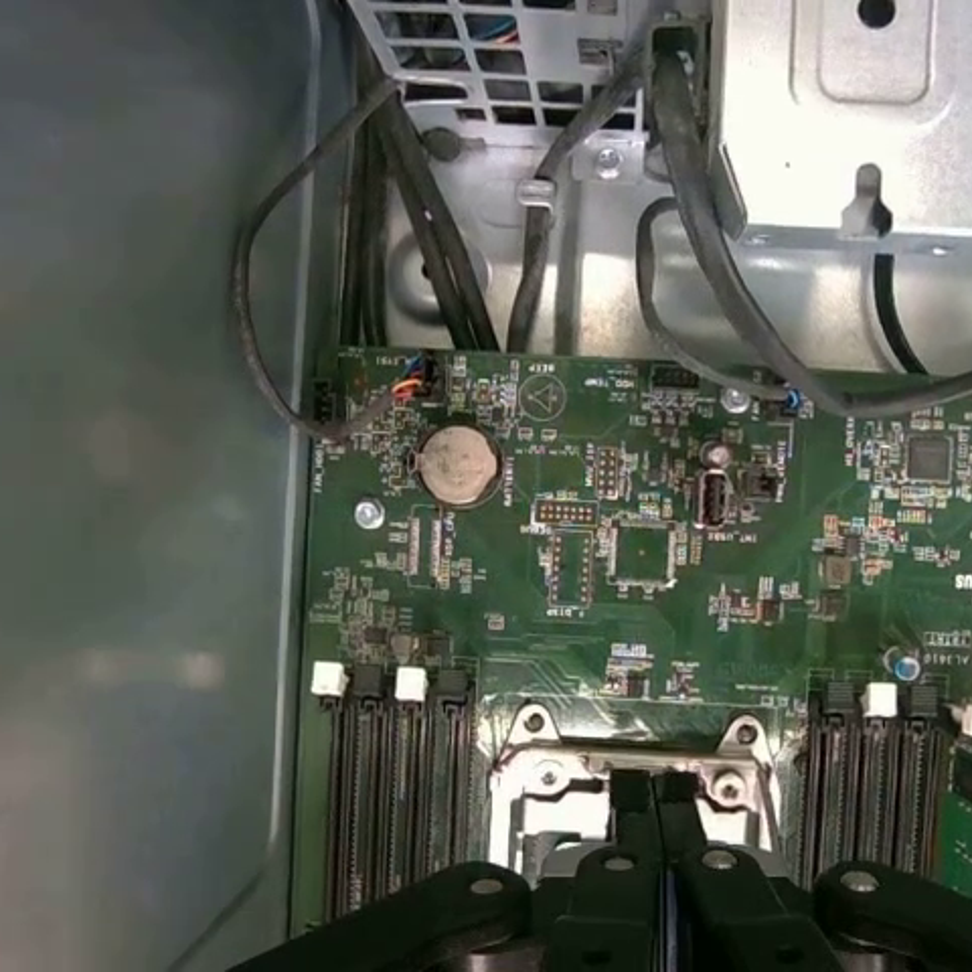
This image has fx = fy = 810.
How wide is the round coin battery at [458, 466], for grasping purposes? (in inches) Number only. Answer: 0.9
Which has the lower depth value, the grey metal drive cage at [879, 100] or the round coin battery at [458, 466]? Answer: grey metal drive cage
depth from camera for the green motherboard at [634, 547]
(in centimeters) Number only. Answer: 21.1
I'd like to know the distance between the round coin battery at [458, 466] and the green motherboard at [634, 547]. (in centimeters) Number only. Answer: 5.0
